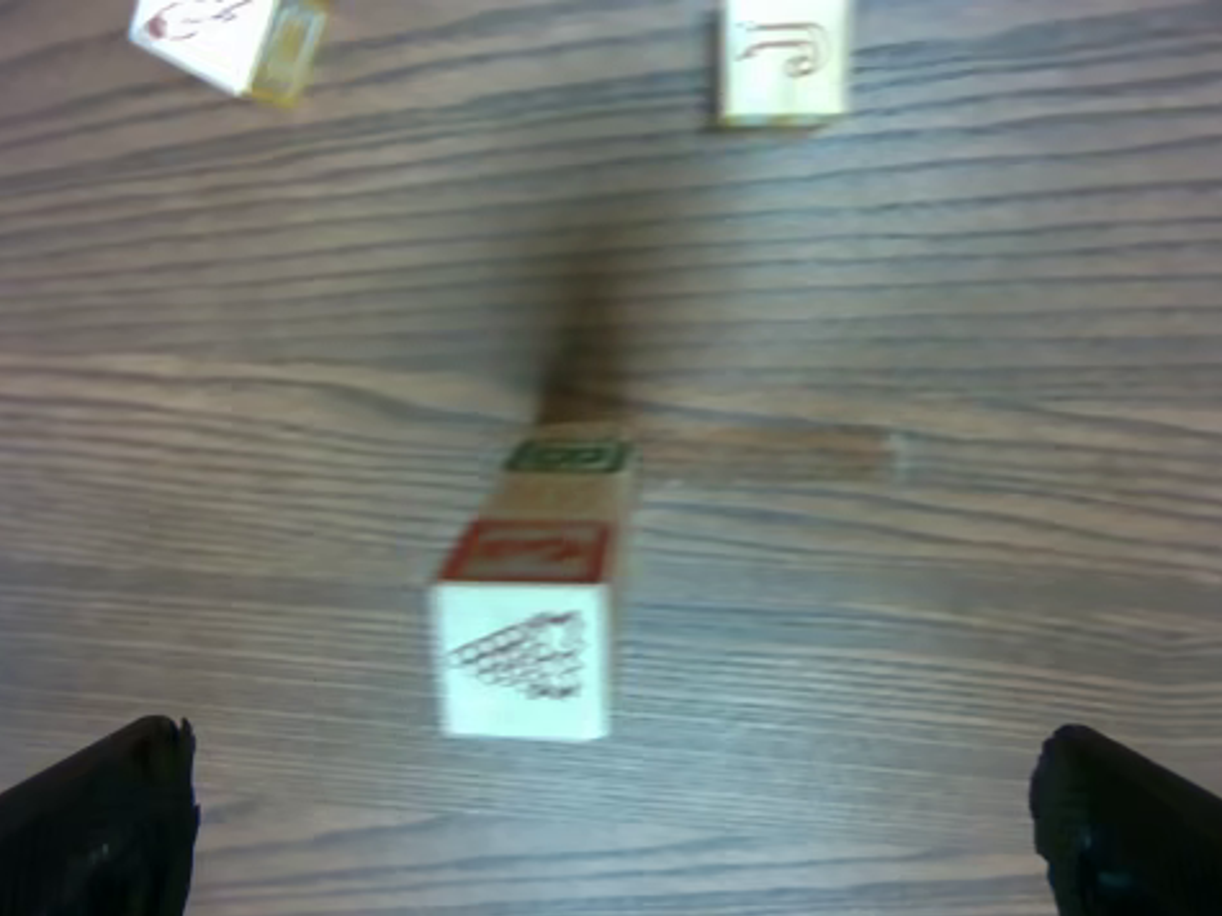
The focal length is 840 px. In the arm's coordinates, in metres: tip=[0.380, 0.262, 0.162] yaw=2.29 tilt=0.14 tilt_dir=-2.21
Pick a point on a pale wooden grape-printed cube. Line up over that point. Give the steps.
Pale wooden grape-printed cube: at (783, 86)
Where the gripper would land: (655, 418)
Gap right in the picture ≈ 0.030 m
Gap up in the picture ≈ 0.089 m
Picture right, in the arm's axes = (cos(yaw), sin(yaw)) = (cos(2.29), sin(2.29)) = (-0.659, 0.752)
Picture up, in the arm's axes = (-sin(yaw), cos(yaw)) = (-0.752, -0.659)
Move = gap right × picture right + gap up × picture up = 0.030 × (-0.659, 0.752) + 0.089 × (-0.752, -0.659) = (-0.087, -0.036) m
Target = tip + move = (0.380, 0.262) + (-0.087, -0.036) = (0.293, 0.226) m
Length of the move = √((-0.087)² + (-0.036)²) = 0.094 m
Lined up before moving (within 0.02 m)? 0.094 ≥ 0.02, so no
